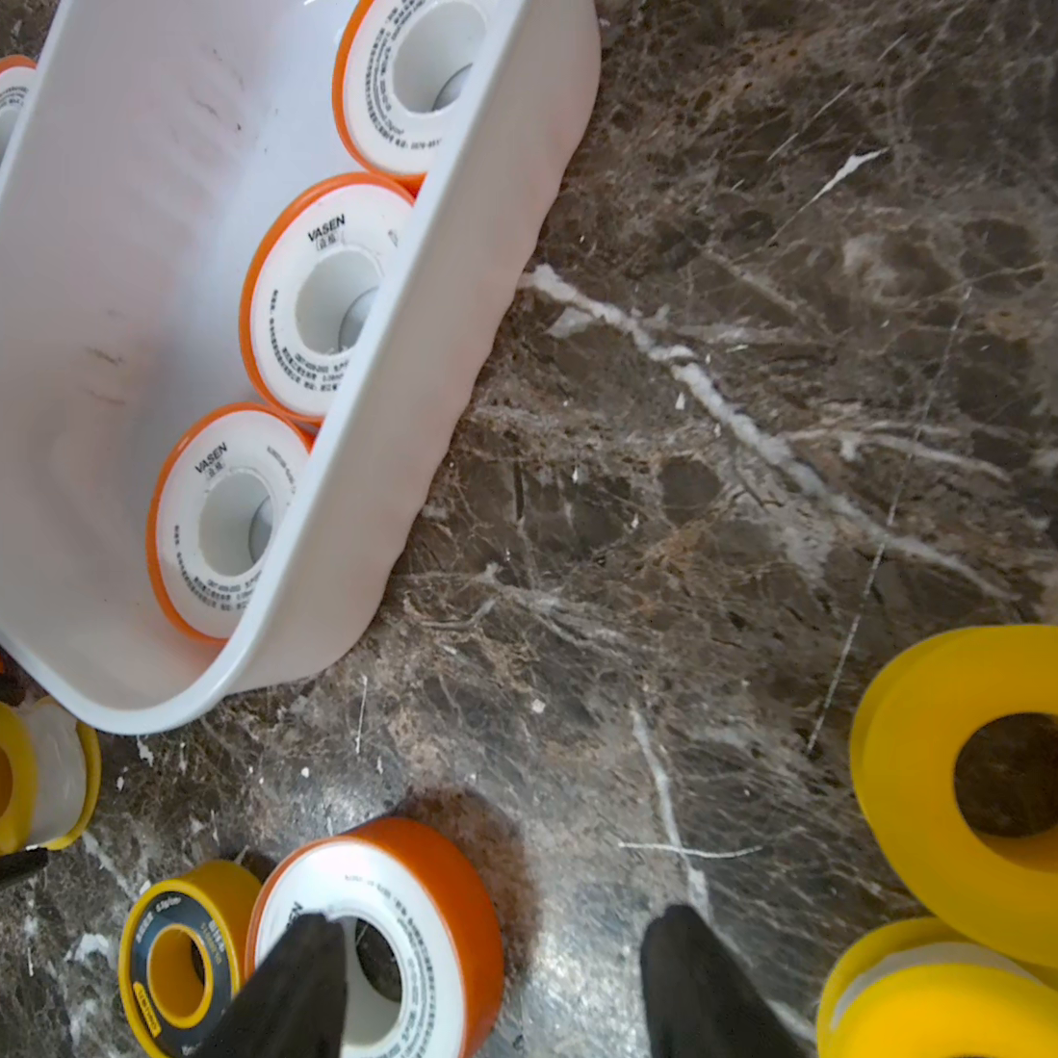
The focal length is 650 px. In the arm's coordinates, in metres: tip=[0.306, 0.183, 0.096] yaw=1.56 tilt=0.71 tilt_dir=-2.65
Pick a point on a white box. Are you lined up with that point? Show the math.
White box: at (453, 399)
Where the gripper would land if it went straight down: (620, 820)
Gap right in the image ≈ -0.042 m
Gap up in the image ≈ 0.110 m
Image right, in the arm's axes = (cos(yaw), sin(yaw)) = (cos(1.56), sin(1.56)) = (0.011, 1.000)
Image up, in the arm's axes = (-sin(yaw), cos(yaw)) = (-1.000, 0.011)
Move = gap right × image right + gap up × image up = -0.042 × (0.011, 1.000) + 0.110 × (-1.000, 0.011) = (-0.110, -0.041) m
Target = tip + move = (0.306, 0.183) + (-0.110, -0.041) = (0.196, 0.142) m
Distance to move = √((-0.110)² + (-0.041)²) = 0.117 m
Lined up (within 0.02 m)? 0.117 ≥ 0.02, so no
